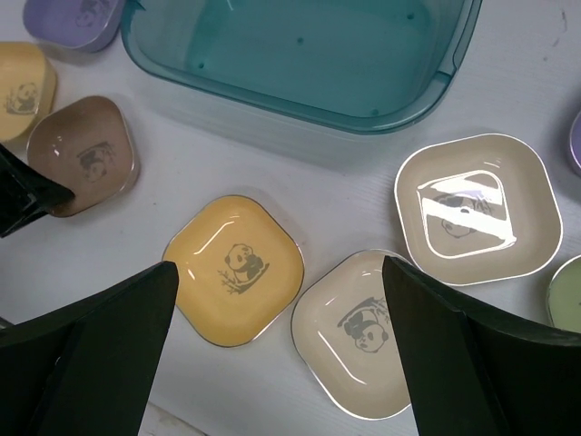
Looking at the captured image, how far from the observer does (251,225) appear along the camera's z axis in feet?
1.359

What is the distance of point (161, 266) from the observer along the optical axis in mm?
134

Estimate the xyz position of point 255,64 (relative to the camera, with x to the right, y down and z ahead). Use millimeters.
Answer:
(-47, -198, 452)

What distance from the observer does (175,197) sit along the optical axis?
17.53 inches

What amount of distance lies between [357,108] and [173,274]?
1.109 ft

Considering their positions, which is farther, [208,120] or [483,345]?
[208,120]

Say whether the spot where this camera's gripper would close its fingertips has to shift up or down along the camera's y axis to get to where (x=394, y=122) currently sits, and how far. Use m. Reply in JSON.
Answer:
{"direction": "up", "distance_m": 0.109}

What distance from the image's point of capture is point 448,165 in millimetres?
391

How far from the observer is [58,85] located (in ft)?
1.657

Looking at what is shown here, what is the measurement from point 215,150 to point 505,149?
327 millimetres

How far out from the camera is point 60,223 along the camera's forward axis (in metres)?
0.470

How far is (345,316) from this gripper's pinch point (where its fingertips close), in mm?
260

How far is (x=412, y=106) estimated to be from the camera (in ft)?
1.070

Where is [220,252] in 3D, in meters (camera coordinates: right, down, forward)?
(-0.084, 0.038, 0.420)

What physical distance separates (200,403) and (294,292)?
6.65 inches

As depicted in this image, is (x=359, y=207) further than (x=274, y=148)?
No

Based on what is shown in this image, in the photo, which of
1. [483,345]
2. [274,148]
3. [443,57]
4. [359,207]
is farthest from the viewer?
[274,148]

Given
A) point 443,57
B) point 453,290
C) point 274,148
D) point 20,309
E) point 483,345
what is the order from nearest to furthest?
point 483,345 < point 453,290 < point 443,57 < point 274,148 < point 20,309

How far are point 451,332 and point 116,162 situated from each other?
0.476 metres

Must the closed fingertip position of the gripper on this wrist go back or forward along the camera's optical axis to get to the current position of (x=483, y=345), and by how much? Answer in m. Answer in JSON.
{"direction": "back", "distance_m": 0.077}

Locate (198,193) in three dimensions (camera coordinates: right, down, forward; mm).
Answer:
(-115, -33, 441)

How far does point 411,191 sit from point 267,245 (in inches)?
6.76

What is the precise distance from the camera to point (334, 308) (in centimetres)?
39.0

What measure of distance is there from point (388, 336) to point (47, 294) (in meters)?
0.426

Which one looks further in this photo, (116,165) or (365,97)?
(116,165)

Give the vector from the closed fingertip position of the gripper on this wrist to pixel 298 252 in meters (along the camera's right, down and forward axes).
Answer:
(0.012, 0.015, 0.246)

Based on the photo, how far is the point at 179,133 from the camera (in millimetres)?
458
